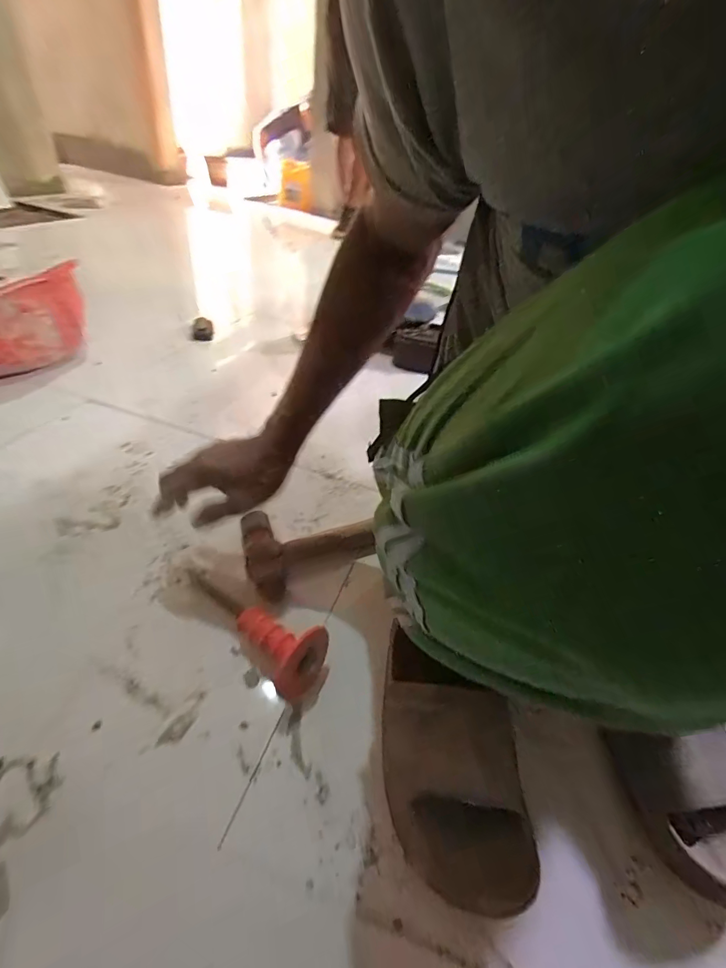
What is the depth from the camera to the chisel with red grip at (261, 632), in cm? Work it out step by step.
Edge pixels: (190, 566), (295, 704)
Real span across the view ≈ 19.7 cm
Span in the image = √((295 − 190)² + (704 − 566)²) = 173 px
Focal length ≈ 420 px
Depth = focal length × real span ÷ span in the image = 420 × 19.7 ÷ 173 = 47.8 cm
